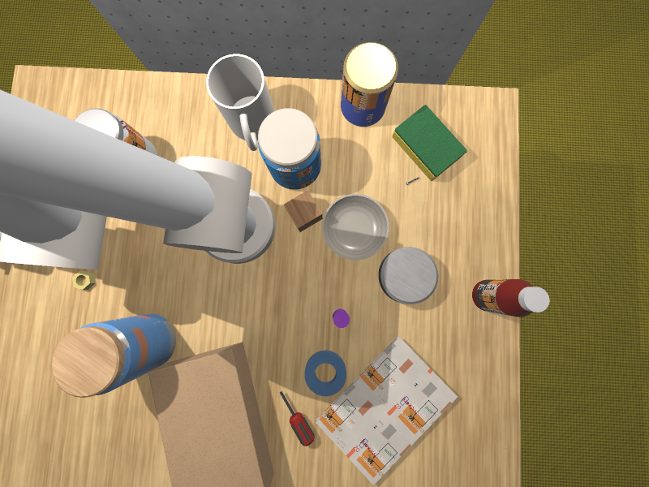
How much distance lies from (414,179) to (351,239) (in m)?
0.14

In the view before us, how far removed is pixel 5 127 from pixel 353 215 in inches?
16.51

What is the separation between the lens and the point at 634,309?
1295 mm

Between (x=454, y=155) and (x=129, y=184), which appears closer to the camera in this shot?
(x=129, y=184)

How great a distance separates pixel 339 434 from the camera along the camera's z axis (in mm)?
516

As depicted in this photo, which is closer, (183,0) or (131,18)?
(183,0)

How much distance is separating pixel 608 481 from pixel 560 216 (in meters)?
0.94

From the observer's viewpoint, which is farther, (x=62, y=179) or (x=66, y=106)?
(x=66, y=106)

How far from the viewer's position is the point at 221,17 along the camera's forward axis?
31.82 inches

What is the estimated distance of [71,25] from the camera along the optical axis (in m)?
1.44

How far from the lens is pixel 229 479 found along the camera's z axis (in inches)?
18.15

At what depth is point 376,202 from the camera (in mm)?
542

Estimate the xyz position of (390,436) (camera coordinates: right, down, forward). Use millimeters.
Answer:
(97, 281, 515)

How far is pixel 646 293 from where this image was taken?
1.30m

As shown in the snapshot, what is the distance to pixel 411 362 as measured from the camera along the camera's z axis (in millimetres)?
526

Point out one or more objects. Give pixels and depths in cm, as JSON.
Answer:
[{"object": "can", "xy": [367, 83], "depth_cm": 47.1}, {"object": "book", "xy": [385, 410], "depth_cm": 51.9}, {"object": "mug", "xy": [238, 90], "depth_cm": 55.7}, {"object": "jar", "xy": [111, 354], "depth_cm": 39.6}]

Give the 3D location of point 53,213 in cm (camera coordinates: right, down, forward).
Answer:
(-25.0, -2.7, 32.5)

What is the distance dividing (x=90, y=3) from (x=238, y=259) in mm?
1603
